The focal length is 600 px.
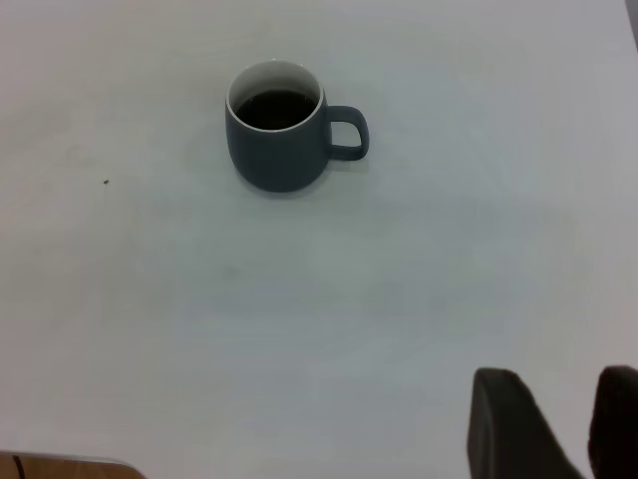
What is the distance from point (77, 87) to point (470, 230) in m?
0.426

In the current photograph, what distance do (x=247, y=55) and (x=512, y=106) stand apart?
28.9 cm

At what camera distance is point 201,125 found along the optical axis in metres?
0.618

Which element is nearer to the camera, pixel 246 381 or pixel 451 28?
pixel 246 381

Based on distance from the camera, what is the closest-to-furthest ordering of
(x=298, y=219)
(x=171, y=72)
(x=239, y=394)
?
1. (x=239, y=394)
2. (x=298, y=219)
3. (x=171, y=72)

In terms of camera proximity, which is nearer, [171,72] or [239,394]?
[239,394]

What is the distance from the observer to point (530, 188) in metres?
0.591

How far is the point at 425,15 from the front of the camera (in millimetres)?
706

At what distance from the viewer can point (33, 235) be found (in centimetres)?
55.1

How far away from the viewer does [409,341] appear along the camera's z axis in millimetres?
510

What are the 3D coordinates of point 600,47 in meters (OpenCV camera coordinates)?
(0.323, -0.222, 0.688)

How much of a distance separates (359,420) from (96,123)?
0.389 metres

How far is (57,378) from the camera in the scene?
0.487 m

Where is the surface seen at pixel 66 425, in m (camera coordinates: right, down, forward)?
(-0.190, 0.139, 0.469)

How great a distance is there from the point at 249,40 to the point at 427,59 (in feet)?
0.648

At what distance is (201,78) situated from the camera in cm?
64.9

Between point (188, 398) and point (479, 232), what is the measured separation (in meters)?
0.298

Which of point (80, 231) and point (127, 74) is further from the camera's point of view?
point (127, 74)

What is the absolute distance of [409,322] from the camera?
518mm

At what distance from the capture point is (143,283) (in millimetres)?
529

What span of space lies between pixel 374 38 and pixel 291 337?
1.207 ft

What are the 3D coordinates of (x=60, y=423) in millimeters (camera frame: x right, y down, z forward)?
(-194, 138, 470)

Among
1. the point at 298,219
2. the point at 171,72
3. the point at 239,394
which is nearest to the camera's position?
the point at 239,394
